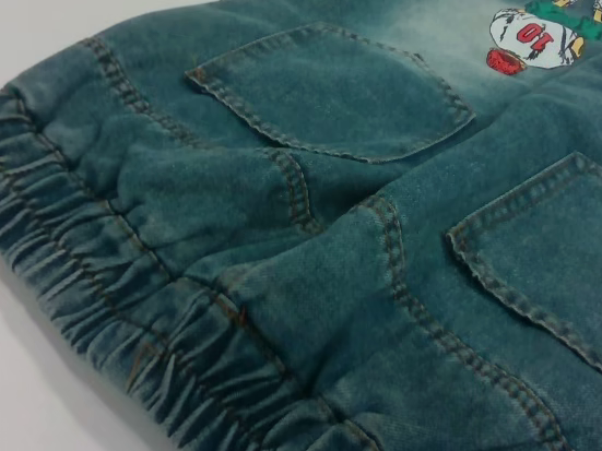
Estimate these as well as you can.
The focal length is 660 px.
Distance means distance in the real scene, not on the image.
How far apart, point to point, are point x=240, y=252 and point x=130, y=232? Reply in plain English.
From point x=240, y=252 to point x=130, y=232 it is 4.2 cm.

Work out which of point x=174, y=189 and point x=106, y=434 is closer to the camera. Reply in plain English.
In this photo, of point x=174, y=189 and point x=106, y=434, the one closer to the camera is point x=106, y=434.

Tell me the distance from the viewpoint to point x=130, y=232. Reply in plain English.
In this image, the depth of point x=130, y=232 is roughly 25.1 cm.

